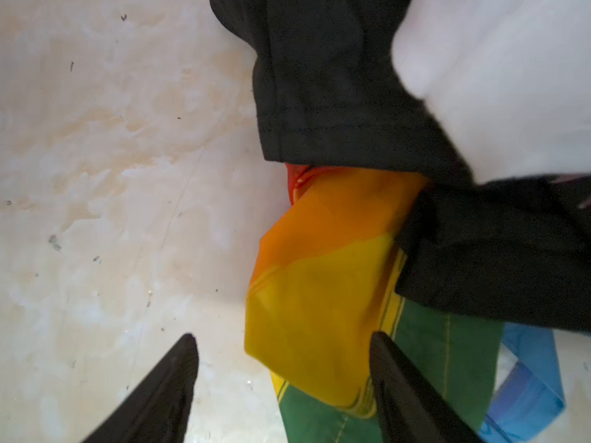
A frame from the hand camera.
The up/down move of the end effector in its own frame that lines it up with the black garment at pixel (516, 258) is 2.7 cm up.
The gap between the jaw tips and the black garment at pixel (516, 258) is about 8.8 cm.
